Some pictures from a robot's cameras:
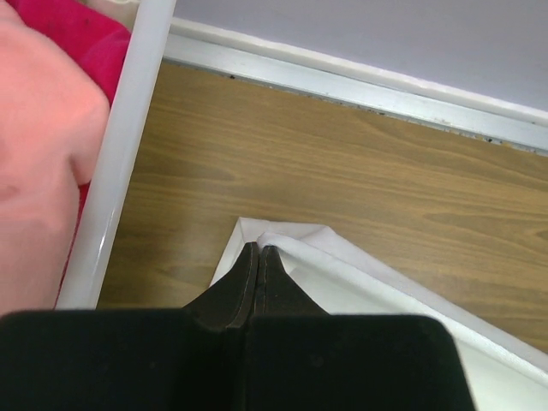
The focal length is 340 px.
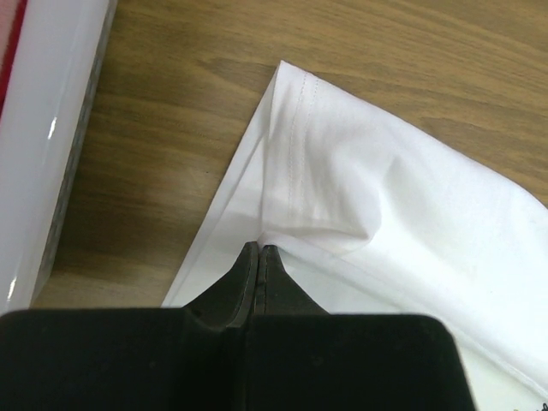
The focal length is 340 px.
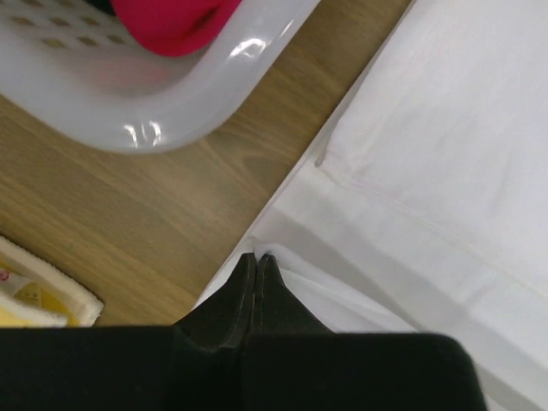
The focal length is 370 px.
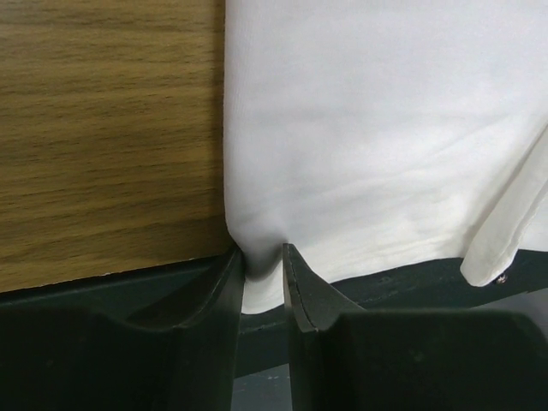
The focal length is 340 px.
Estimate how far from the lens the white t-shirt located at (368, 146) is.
5.0 inches
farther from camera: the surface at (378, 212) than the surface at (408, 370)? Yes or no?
yes
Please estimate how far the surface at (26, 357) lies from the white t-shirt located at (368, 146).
4.7 inches
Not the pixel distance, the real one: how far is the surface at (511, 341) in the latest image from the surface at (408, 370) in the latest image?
0.4 inches
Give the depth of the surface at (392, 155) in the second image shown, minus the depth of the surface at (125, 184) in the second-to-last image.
-1.7 inches
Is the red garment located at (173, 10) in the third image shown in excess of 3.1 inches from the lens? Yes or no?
yes
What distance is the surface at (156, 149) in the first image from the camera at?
9.2 inches
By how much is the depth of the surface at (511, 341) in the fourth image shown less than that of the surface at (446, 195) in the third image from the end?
5.6 inches
